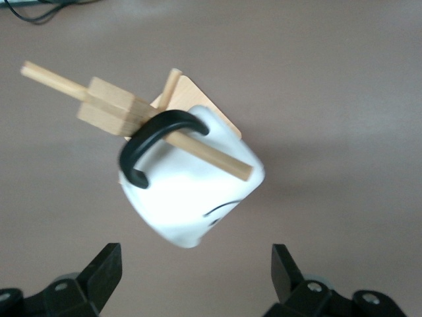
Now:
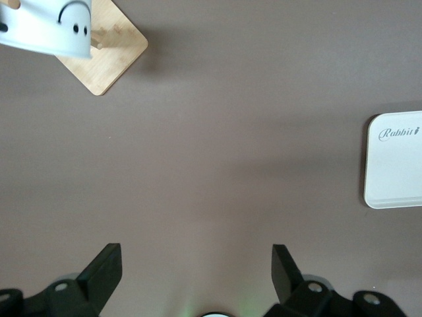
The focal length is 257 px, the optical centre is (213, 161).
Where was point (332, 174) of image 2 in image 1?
out of view
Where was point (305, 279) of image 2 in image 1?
on the gripper
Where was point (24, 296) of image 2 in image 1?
on the gripper
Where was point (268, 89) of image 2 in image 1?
[374, 183]
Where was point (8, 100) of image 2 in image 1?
[79, 199]
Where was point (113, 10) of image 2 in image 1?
[206, 104]
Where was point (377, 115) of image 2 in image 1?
out of view
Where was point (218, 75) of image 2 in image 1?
[318, 169]
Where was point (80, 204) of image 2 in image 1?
out of view
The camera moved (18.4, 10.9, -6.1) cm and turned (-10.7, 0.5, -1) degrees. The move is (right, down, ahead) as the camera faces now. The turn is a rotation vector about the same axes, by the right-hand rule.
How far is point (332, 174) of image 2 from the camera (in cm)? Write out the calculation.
In image 1: out of view, so can't triangulate
Depth by eye ≈ 58.5 cm
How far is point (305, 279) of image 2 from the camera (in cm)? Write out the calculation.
In image 1: it moves with the camera, so can't triangulate
Depth by eye ≈ 11.5 cm
